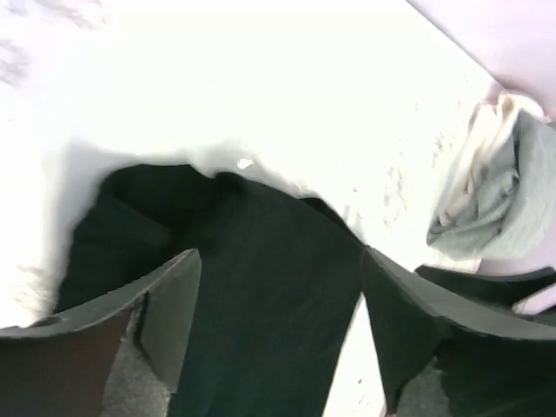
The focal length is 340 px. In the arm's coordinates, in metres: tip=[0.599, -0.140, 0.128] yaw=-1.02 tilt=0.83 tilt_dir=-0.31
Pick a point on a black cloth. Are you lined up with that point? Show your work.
Black cloth: at (287, 273)
Spot straight below the gripper: (189, 199)
Offset right in the picture ≈ 0.082 m
Offset up in the picture ≈ -0.088 m
Picture right, in the arm's axes = (cos(yaw), sin(yaw)) = (cos(-1.02), sin(-1.02)) = (0.523, -0.852)
Picture up, in the arm's axes = (-sin(yaw), cos(yaw)) = (0.852, 0.523)
Move = offset right * picture right + offset up * picture up = 0.082 * (0.523, -0.852) + (-0.088) * (0.852, 0.523) = (-0.032, -0.116) m
Goal = tip + move = (0.599, -0.140) + (-0.032, -0.116) = (0.567, -0.256) m
Length of the move = sqrt((-0.032)^2 + (-0.116)^2) = 0.120 m
Lined up (within 0.02 m)? 0.120 >= 0.02, so no
